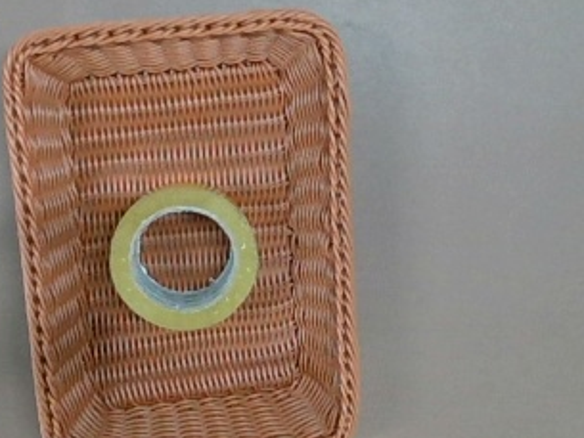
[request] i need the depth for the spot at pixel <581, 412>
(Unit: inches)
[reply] 26.0 inches
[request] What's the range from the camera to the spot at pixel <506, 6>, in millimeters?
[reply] 602 millimeters
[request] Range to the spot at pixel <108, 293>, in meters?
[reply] 0.597 meters
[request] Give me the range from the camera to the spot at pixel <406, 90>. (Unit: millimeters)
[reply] 603 millimeters
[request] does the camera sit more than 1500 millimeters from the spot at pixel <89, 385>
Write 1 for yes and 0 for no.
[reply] 0
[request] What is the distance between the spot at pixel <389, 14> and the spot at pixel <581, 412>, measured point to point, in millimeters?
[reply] 376 millimeters
